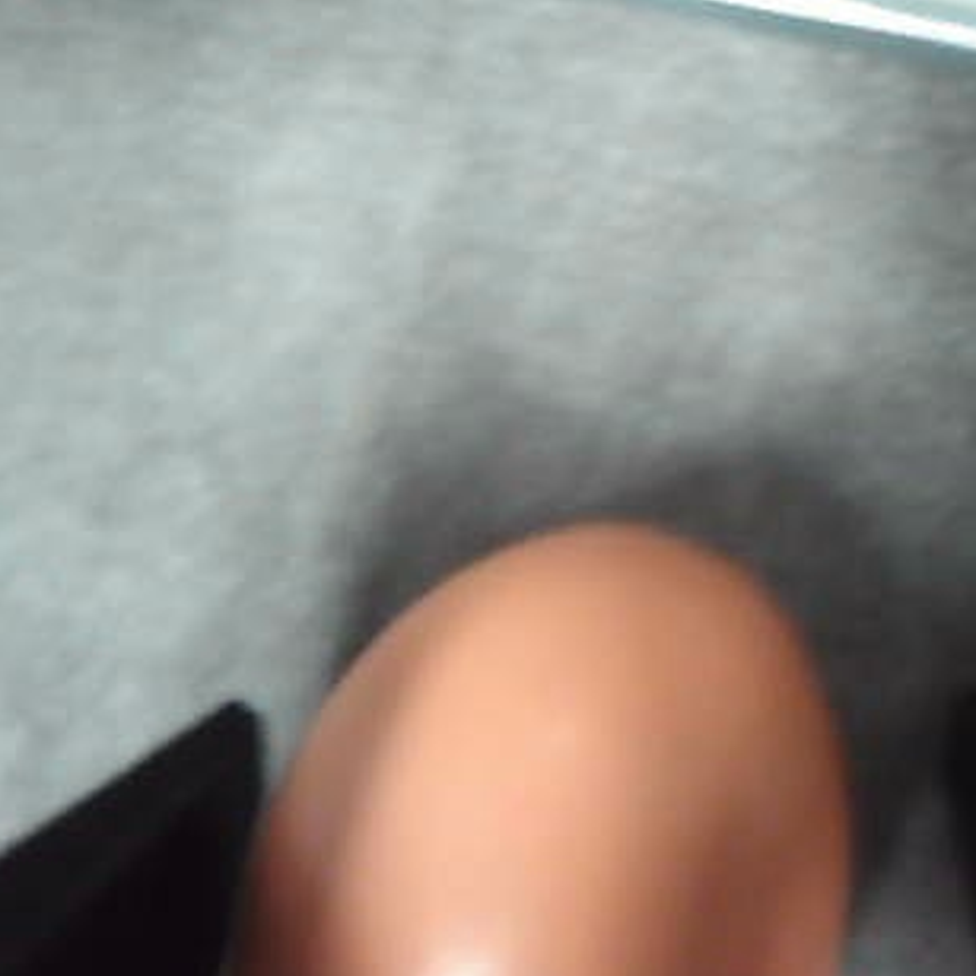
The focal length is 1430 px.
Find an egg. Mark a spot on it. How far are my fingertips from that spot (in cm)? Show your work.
Where the fingertips would meet: at (612, 743), depth: about 12.3 cm
Egg: at (551, 888), depth: about 8.9 cm
Ahead = object depth - fingertip depth = 8.9 - 12.3 = -3.4 cm
Right of the fingertips: about -0.4 cm
Down from the fingertips: about 0.1 cm
Distance = sqrt(ahead^2 + right^2 + down^2) = sqrt((-3.4)^2 + (-0.4)^2 + 0.1^2) = 3.4 cm
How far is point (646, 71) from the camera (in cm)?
13.8
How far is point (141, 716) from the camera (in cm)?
13.6
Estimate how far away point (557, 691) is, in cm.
9.5
